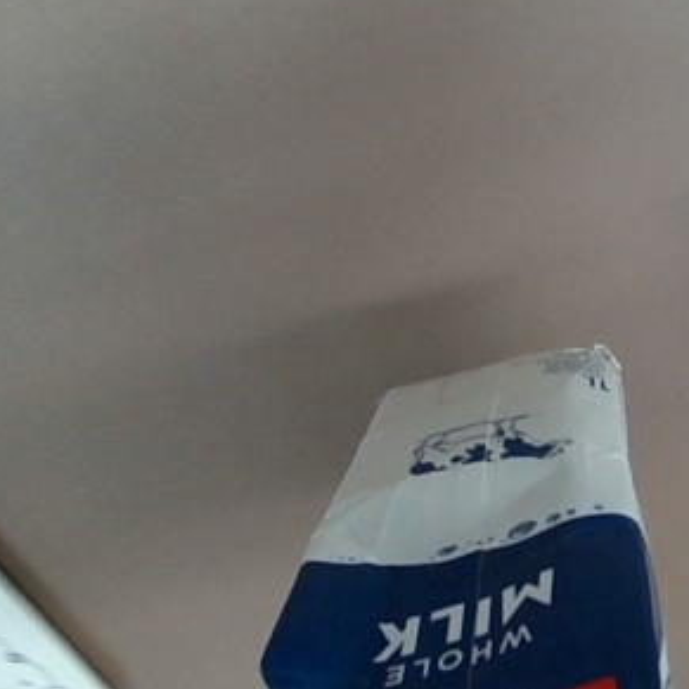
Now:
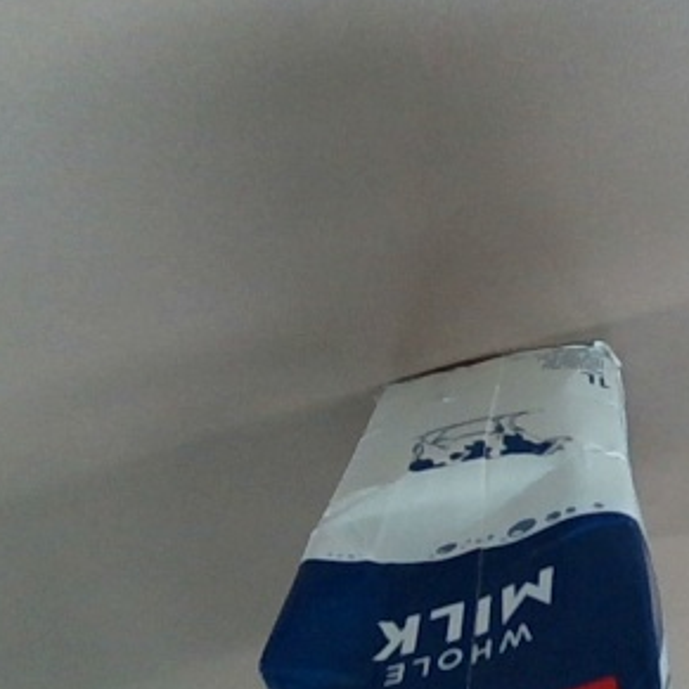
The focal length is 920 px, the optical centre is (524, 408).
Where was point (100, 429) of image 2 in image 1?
[655, 198]
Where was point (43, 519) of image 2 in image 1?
[595, 275]
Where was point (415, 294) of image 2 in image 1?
out of view
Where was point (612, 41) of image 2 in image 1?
out of view
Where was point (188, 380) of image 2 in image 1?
out of view
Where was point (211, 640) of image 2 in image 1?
out of view
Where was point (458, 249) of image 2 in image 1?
out of view
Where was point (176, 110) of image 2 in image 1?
out of view
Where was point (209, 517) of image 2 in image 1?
out of view
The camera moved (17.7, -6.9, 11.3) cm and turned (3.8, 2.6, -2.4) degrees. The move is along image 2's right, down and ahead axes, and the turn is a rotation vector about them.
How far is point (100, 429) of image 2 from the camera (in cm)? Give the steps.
Same point in image 1: (655, 198)
Lens distortion: small
With the camera's turn undone = (655, 198) rotated by (-3.8, -2.6, 2.4) degrees = (619, 267)
Parallax in x = 619 - 100 = 519 px
Pixels from centre = 619 - 524 = 95 px
Depth = (focal length * move right - pixels from centre * move ahead) / parallax = (920 * 17.7 - 95 * 11.3) / 519 = (16284 - 1073.5) / 519 = 15210.5 / 519 = 29.3 cm
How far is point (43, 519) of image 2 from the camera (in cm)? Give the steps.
Same point in image 1: (595, 275)
Lens distortion: small
With the camera's turn undone = (595, 275) rotated by (-3.8, -2.6, 2.4) degrees = (557, 339)
Parallax in x = 557 - 43 = 514 px
Pixels from centre = 557 - 524 = 33 px
Depth = (focal length * move right - pixels from centre * move ahead) / parallax = (920 * 17.7 - 33 * 11.3) / 514 = (16284 - 372.9) / 514 = 15911.1 / 514 = 31.0 cm
